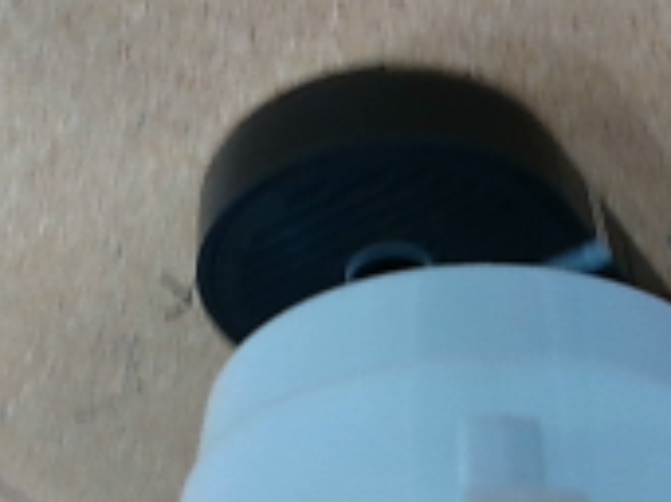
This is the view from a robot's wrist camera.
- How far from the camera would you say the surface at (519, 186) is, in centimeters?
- Approx. 33.7 cm
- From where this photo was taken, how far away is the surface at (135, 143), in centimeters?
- Approx. 36.3 cm
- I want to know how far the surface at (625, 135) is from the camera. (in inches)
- Approx. 14.4 in
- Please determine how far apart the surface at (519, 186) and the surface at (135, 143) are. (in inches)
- Approx. 4.5 in
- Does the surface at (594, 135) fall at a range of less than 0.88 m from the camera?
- Yes
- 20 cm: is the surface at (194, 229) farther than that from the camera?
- Yes
